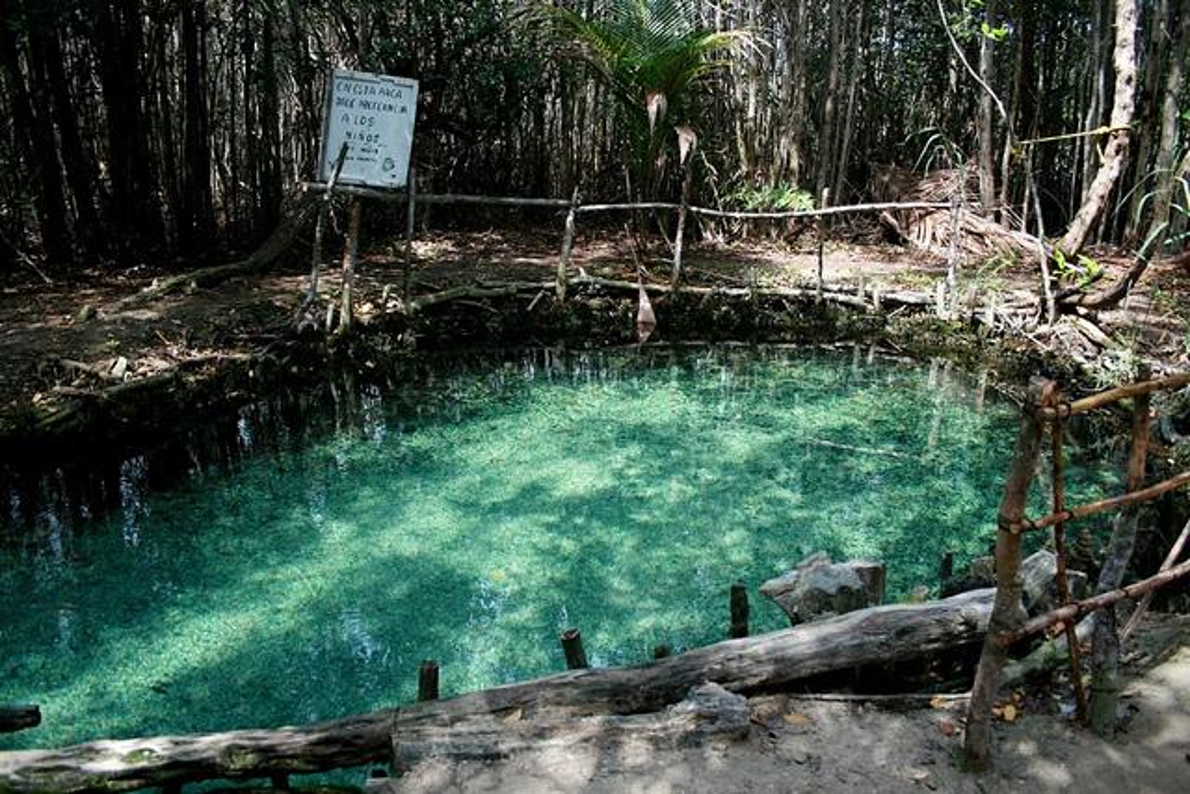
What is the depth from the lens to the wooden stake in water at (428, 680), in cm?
257.6
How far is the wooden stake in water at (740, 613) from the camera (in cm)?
292.4
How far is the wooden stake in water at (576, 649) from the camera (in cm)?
268.8
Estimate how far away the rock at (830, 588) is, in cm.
299.8
